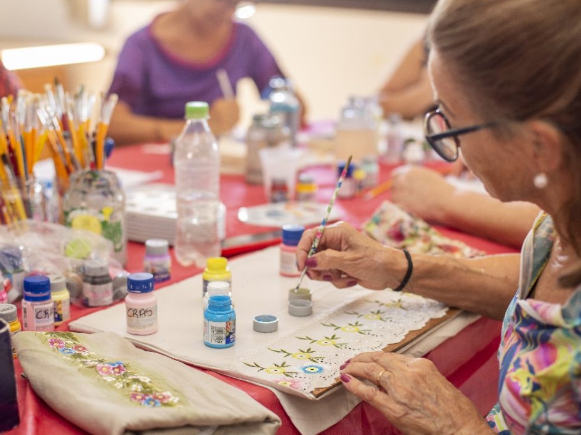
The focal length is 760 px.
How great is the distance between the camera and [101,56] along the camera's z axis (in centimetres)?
469

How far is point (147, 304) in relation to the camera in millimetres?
1094

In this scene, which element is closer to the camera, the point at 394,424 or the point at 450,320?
the point at 394,424

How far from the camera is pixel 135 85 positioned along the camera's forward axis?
113 inches

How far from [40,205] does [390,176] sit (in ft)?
3.74

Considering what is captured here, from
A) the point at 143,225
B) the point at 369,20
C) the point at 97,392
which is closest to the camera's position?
the point at 97,392

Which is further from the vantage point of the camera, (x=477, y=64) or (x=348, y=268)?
(x=348, y=268)

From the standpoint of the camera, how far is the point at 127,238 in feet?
5.07

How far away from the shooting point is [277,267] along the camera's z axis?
1.44 m

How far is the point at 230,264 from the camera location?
146cm

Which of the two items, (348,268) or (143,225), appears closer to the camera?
(348,268)

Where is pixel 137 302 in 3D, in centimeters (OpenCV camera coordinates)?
(-22, 12, 109)

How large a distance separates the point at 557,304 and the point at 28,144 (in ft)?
3.09

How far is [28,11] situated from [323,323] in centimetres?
423

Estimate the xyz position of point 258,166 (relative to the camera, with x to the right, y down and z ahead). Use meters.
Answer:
(-0.09, -0.14, 2.09)

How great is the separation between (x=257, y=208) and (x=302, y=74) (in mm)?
2727

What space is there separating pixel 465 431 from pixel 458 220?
2.61 feet

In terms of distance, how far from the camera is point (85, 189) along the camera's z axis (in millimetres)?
1395

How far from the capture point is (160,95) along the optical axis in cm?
295

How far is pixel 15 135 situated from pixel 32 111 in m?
0.06

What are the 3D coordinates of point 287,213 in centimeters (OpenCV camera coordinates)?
(-1, -1, 180)

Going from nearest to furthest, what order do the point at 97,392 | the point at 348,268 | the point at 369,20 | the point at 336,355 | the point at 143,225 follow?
1. the point at 97,392
2. the point at 336,355
3. the point at 348,268
4. the point at 143,225
5. the point at 369,20

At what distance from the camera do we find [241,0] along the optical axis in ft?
9.47
